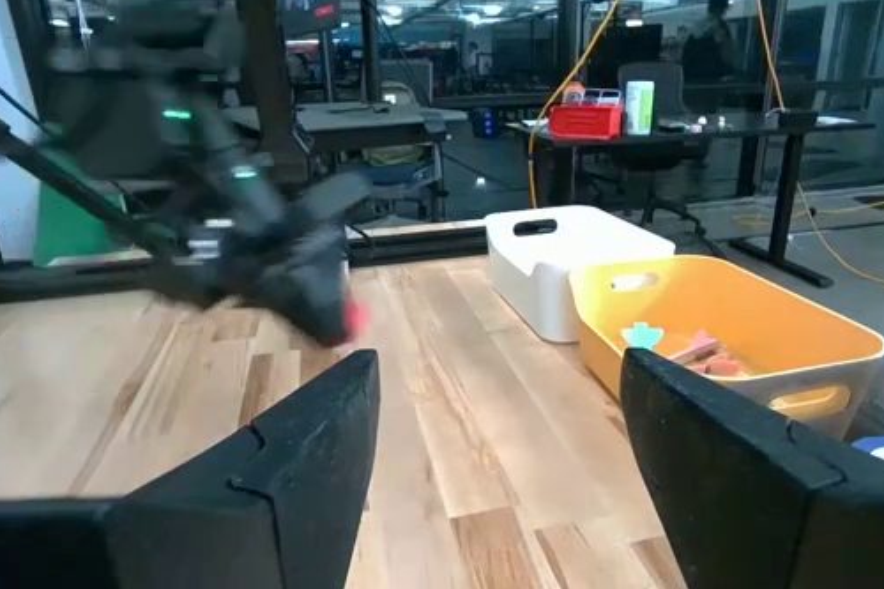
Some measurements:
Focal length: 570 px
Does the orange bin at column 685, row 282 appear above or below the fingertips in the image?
above
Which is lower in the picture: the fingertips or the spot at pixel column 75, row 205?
the fingertips
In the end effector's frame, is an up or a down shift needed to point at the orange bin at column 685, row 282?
down
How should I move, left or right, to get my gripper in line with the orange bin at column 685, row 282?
right
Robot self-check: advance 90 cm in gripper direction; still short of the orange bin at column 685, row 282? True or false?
false
